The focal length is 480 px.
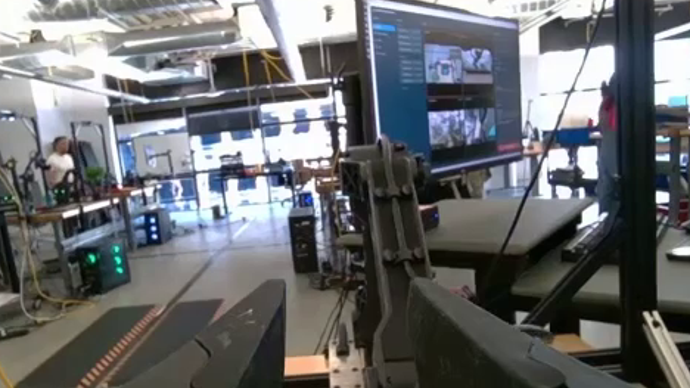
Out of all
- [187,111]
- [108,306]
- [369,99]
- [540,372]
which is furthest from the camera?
[187,111]

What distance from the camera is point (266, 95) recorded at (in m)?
6.001

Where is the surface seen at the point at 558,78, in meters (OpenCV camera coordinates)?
(2.467, -1.332, 5.902)

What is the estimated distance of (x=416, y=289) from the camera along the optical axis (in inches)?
3.92

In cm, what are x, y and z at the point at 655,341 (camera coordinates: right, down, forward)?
(42.4, 20.4, 68.1)

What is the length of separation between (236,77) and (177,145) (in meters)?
1.137

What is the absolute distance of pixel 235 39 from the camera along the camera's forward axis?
531.9 centimetres

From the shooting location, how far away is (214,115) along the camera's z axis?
5.906 meters

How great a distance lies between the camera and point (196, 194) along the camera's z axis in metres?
5.842

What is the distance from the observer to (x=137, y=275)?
4.947 metres

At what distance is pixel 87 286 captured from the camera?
4508 millimetres

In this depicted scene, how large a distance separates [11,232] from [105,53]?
2189mm

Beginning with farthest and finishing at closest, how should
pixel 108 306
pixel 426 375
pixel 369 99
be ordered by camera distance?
1. pixel 108 306
2. pixel 369 99
3. pixel 426 375

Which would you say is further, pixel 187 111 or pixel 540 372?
pixel 187 111

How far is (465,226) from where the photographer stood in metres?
1.184

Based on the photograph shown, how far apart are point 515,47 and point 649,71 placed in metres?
0.901

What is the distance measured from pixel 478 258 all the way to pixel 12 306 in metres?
4.472

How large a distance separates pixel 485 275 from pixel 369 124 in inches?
15.70

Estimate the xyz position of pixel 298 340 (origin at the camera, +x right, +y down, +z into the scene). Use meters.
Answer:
(-0.306, 0.949, 3.032)

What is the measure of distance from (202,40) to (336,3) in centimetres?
152.5

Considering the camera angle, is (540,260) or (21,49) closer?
(540,260)

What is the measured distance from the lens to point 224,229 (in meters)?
5.958
